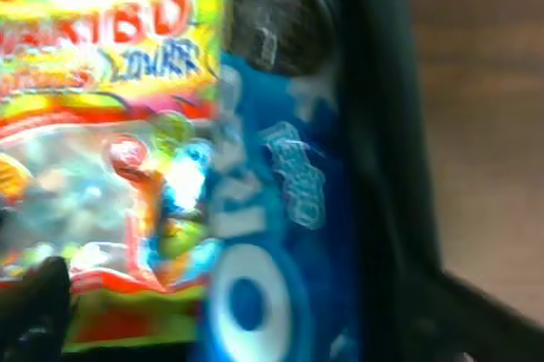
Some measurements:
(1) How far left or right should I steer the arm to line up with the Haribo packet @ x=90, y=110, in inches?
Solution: 2.4 inches left
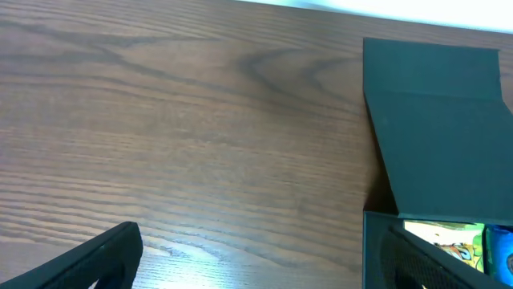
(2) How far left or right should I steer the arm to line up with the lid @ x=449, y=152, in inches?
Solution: 8.8 inches right
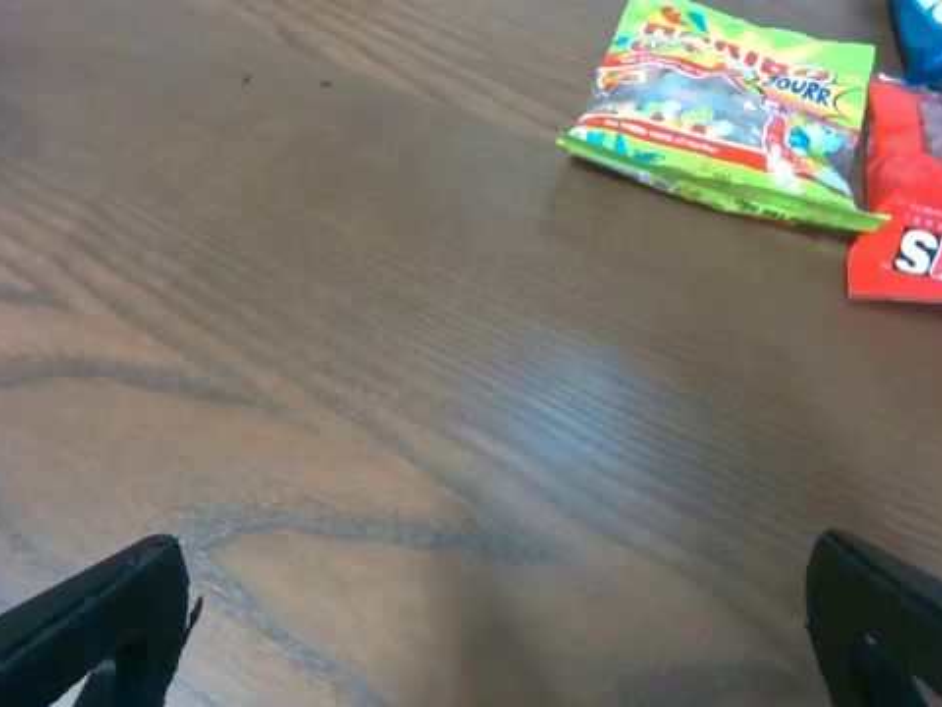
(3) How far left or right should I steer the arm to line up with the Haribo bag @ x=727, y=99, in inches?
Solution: 4.5 inches right
